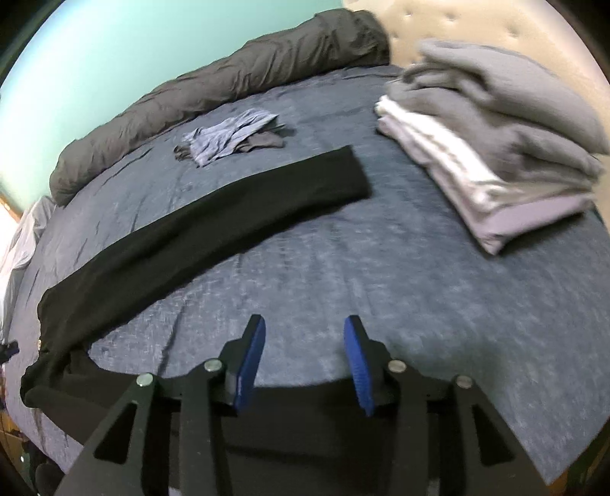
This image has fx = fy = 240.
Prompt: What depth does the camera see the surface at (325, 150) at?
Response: 38.6 cm

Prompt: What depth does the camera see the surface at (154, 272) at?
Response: 31.1 cm

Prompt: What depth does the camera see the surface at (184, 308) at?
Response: 27.5 cm

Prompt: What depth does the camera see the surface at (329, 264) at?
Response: 25.4 cm

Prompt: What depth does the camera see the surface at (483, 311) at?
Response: 17.1 cm

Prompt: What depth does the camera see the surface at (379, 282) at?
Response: 22.5 cm

